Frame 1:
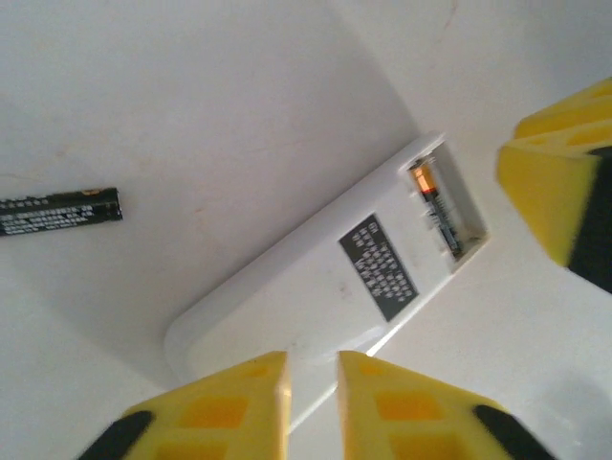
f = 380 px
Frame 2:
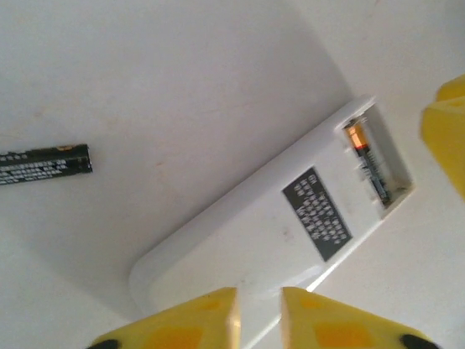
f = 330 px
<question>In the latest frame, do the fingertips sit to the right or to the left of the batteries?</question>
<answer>left</answer>
